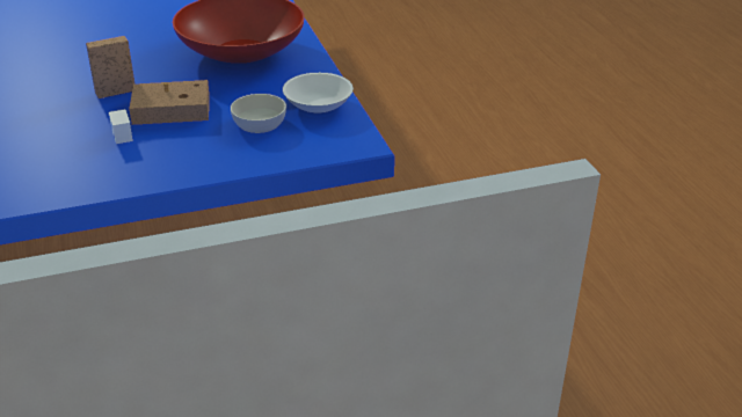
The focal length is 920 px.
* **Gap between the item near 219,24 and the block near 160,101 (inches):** 1.7
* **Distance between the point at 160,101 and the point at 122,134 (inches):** 2.6
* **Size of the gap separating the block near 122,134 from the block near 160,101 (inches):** 0.3
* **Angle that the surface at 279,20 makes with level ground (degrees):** 43
